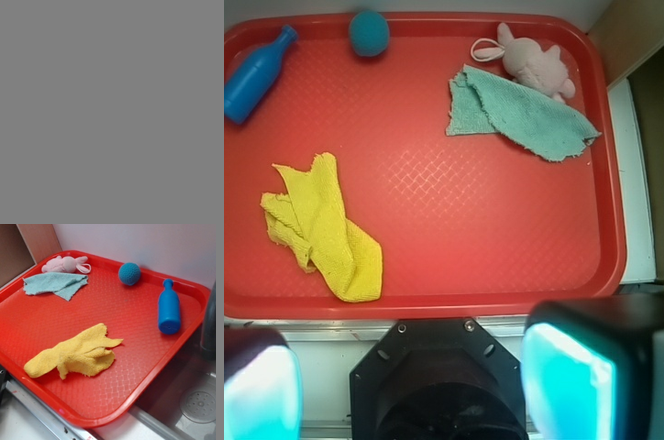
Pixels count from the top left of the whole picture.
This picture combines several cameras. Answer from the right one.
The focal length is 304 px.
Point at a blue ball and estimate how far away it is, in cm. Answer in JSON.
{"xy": [369, 32], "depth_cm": 29.6}
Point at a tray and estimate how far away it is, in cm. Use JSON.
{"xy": [410, 307], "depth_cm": 28.1}
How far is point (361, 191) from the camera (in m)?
0.304
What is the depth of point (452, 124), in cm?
31.3
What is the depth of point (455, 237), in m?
0.303
